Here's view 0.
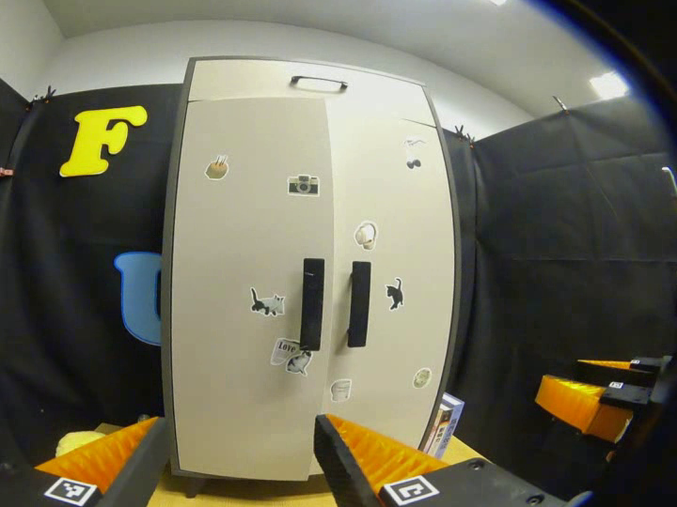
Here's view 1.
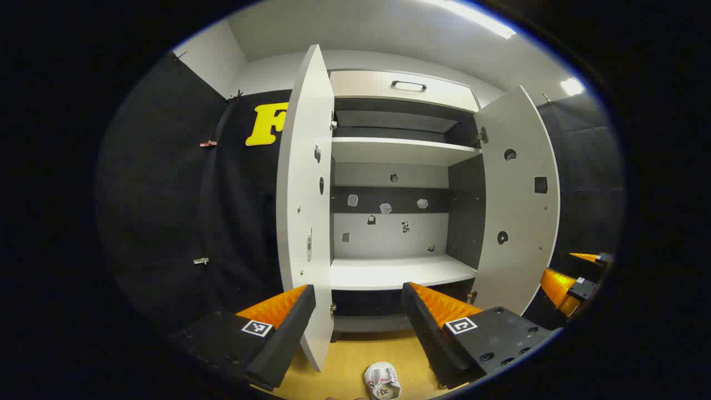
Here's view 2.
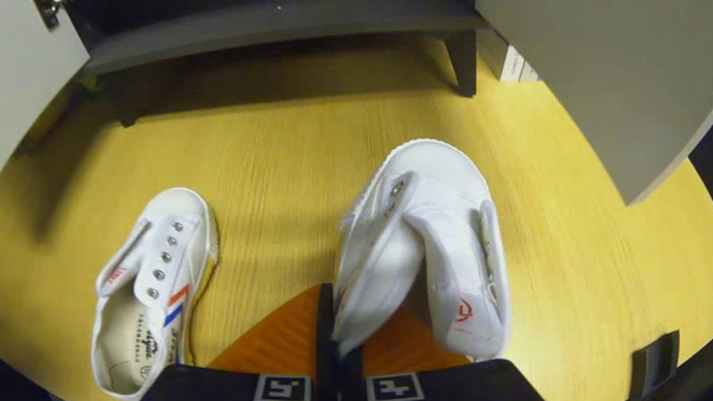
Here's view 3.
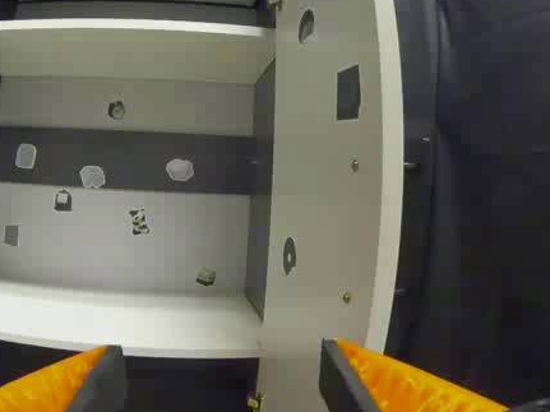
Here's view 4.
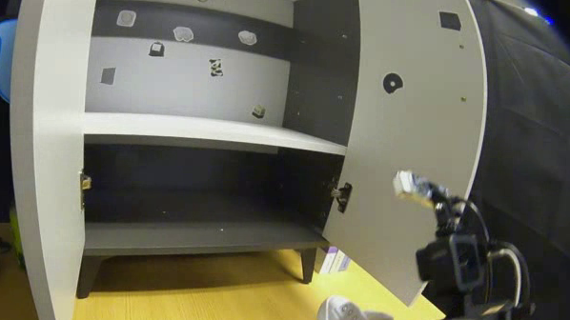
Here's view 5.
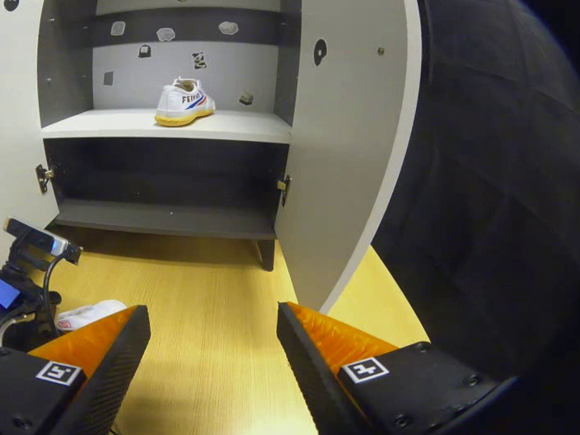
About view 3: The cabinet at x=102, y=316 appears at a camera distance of 0.523 metres.
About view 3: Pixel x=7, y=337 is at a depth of 0.400 metres.
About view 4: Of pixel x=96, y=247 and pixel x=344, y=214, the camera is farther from pixel x=344, y=214.
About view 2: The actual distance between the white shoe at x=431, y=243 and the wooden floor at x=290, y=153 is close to 0.241 metres.
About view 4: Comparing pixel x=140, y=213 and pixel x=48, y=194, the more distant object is pixel x=140, y=213.
